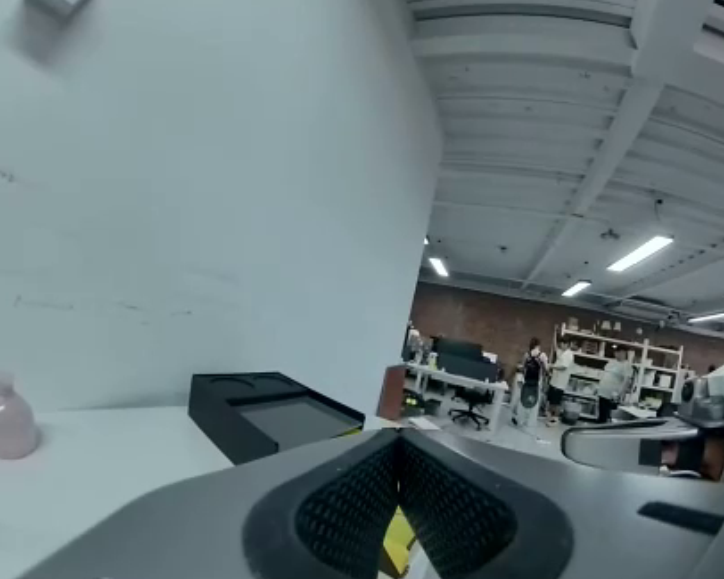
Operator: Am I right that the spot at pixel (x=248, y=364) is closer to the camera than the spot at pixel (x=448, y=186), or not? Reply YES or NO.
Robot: YES
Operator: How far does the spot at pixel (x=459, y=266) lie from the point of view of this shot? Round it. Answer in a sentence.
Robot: Looking through the camera, the spot at pixel (x=459, y=266) is about 476 cm away.
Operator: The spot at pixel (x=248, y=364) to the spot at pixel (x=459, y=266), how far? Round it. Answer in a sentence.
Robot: The spot at pixel (x=248, y=364) and the spot at pixel (x=459, y=266) are 466 cm apart.
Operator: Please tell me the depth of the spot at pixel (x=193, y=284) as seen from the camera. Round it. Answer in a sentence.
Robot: The camera's distance to the spot at pixel (x=193, y=284) comes out to 49 cm.
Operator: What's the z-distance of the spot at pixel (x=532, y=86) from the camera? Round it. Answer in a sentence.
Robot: Relative to the camera, the spot at pixel (x=532, y=86) sits at a depth of 126 cm.
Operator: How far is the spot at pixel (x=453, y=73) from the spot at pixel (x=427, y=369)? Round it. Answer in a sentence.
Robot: The spot at pixel (x=427, y=369) lies at a distance from the spot at pixel (x=453, y=73) of about 311 cm.
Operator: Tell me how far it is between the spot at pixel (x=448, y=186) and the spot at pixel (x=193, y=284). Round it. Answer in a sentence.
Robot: The 3D distance between the spot at pixel (x=448, y=186) and the spot at pixel (x=193, y=284) comes to 285 cm.
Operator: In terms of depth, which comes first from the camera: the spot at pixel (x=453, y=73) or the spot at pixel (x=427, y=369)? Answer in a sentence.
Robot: Between the spot at pixel (x=453, y=73) and the spot at pixel (x=427, y=369), the one that comes first in depth is the spot at pixel (x=453, y=73).
